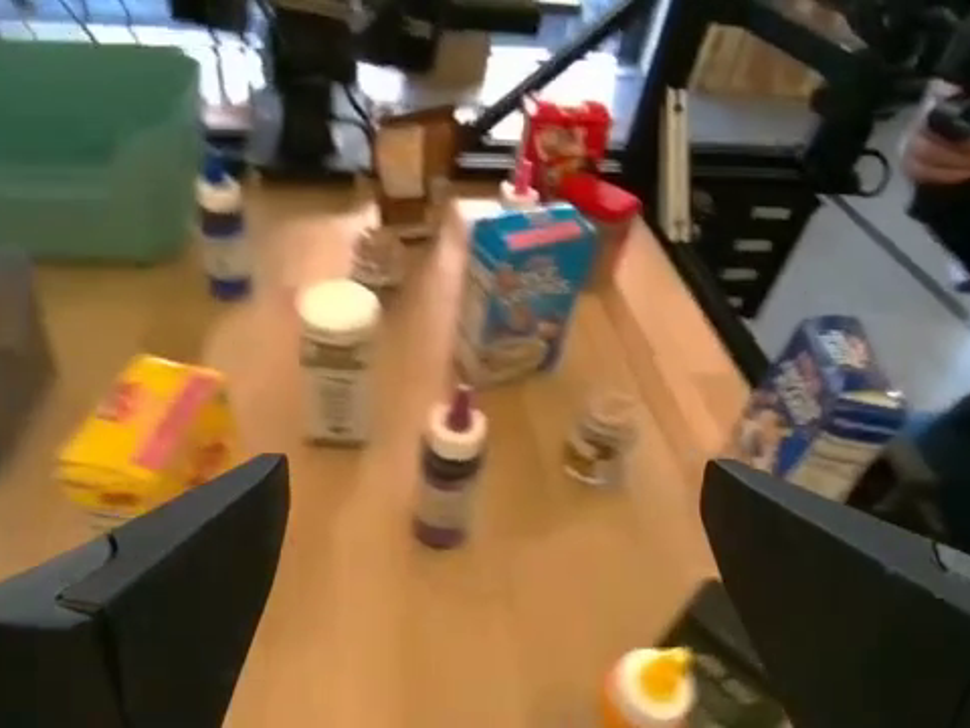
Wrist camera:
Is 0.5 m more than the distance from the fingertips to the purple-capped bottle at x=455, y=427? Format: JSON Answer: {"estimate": true}
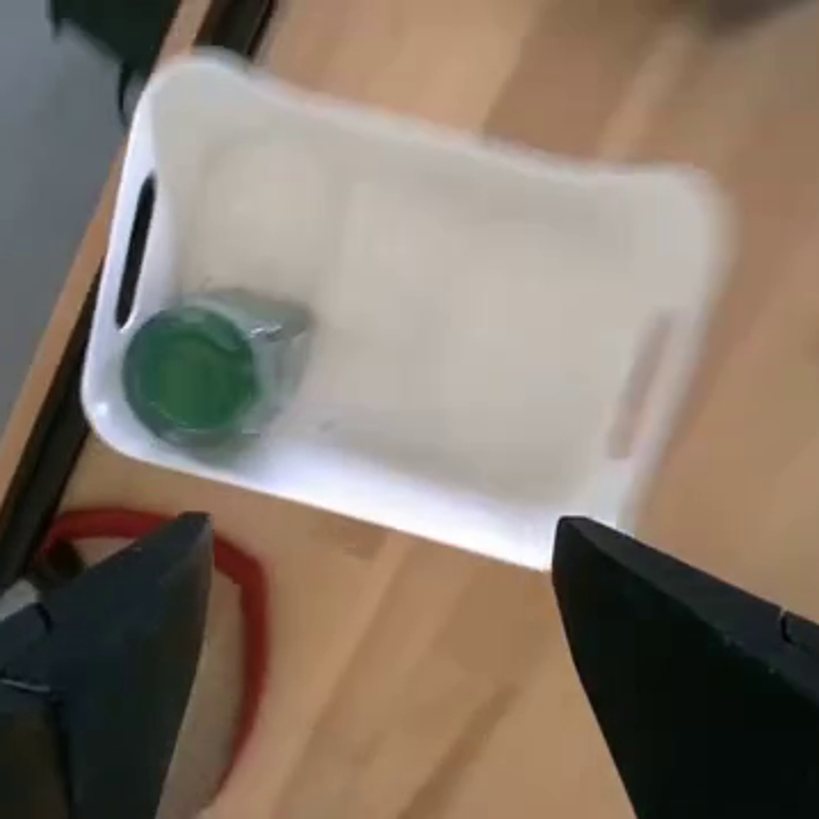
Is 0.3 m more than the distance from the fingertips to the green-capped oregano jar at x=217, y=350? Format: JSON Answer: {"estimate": true}
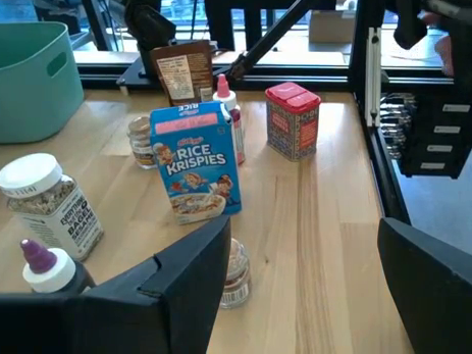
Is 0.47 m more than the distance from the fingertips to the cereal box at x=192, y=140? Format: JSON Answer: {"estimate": true}
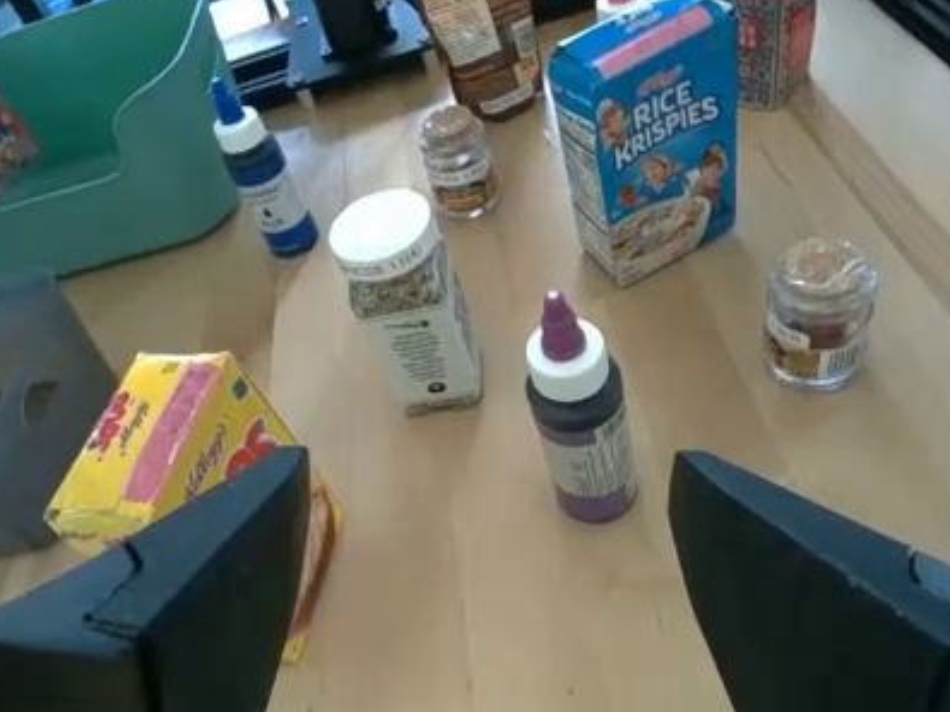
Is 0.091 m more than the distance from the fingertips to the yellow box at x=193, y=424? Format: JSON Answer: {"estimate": false}
